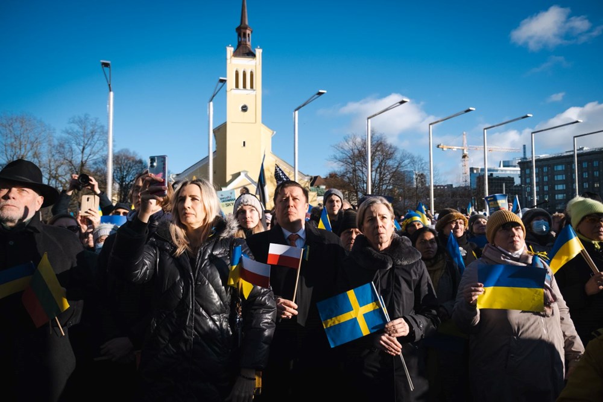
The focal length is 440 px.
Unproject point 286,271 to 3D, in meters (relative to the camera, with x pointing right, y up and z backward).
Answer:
(-0.13, -0.63, -3.97)

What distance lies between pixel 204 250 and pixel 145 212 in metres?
0.50

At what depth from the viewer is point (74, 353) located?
11.5 feet

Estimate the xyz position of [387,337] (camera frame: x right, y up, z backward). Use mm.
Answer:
(645, -1025, -3326)

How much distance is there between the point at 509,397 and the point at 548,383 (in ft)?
1.06

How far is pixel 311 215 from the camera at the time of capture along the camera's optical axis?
29.6ft

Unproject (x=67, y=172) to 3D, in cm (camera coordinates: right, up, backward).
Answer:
(-1615, 198, -3064)

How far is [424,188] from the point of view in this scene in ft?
143

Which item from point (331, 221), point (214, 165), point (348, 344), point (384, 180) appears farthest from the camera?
point (214, 165)

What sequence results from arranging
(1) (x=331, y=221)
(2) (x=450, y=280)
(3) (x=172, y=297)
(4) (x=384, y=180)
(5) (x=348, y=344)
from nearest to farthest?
(3) (x=172, y=297) < (5) (x=348, y=344) < (2) (x=450, y=280) < (1) (x=331, y=221) < (4) (x=384, y=180)

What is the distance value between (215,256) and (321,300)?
1.12 meters

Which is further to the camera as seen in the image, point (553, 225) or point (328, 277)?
point (553, 225)

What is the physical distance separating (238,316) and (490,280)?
6.52 ft

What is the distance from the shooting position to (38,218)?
3547 millimetres

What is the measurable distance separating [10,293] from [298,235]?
2.33m

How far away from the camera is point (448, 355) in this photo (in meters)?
4.12

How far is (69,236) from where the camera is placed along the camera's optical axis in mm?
3666

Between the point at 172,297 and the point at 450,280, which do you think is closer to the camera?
the point at 172,297

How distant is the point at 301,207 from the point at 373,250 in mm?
953

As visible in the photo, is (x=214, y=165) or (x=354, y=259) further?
(x=214, y=165)

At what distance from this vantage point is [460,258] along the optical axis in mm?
5047

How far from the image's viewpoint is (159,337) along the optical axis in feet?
9.67

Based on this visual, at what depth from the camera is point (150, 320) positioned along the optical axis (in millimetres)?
3029
